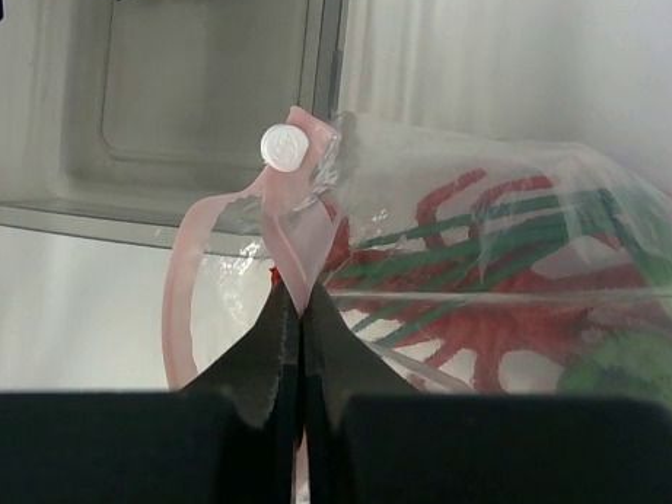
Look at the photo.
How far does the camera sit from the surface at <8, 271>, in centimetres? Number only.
51.3
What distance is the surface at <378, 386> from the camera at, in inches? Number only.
3.3
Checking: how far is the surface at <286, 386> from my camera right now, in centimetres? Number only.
8.6
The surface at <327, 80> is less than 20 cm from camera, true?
no
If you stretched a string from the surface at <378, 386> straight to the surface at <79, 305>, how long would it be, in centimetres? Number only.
46.9
